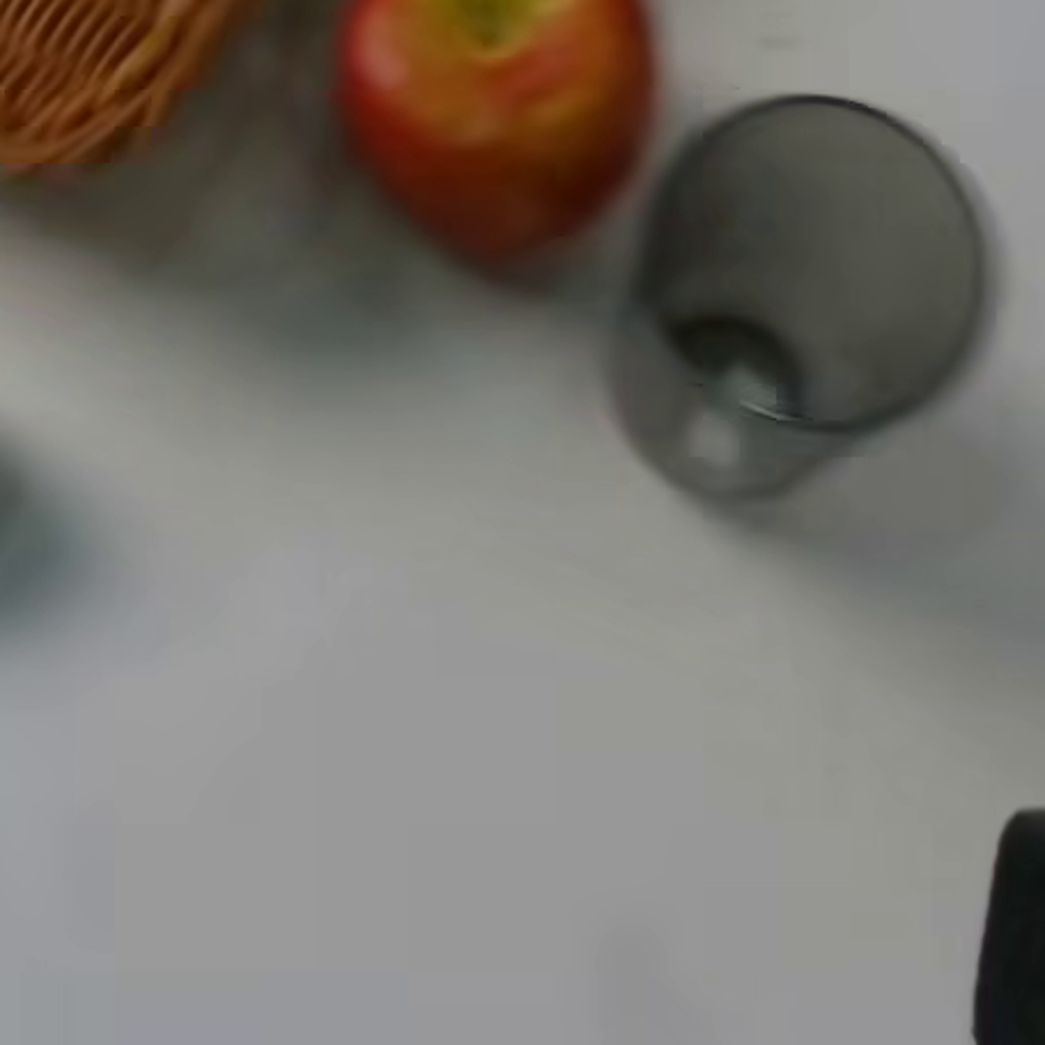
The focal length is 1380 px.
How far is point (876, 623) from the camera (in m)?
0.354
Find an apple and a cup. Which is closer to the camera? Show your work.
Apple: at (494, 81), depth: about 31.5 cm
Cup: at (800, 288), depth: about 35.0 cm
Depths: 31.5 < 35.0
Closer: apple
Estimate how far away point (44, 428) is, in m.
0.367
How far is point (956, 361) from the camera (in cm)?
26.7
